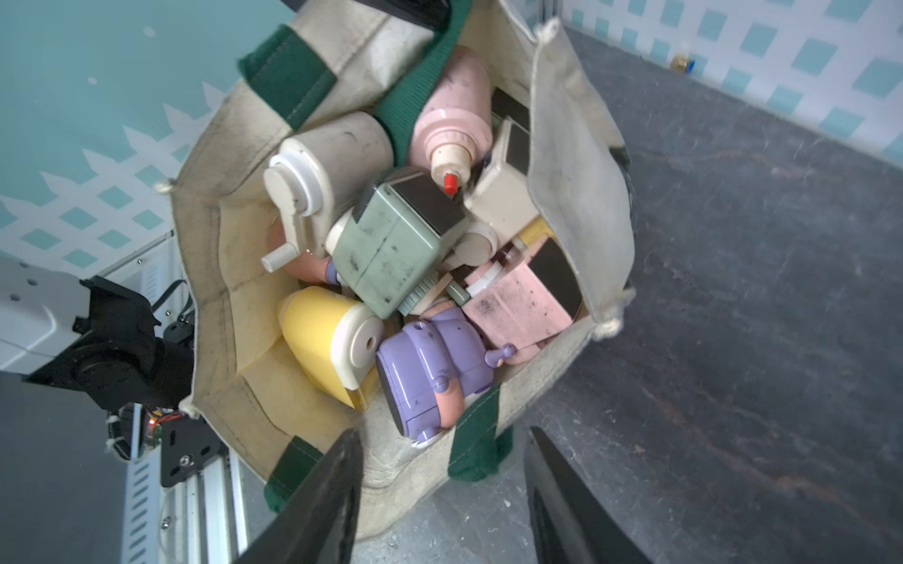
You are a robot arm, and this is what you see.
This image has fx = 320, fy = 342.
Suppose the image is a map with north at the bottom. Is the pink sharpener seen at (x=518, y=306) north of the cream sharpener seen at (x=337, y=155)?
Yes.
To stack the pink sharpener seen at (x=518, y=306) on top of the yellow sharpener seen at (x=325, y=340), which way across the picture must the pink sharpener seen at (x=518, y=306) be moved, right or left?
Left.
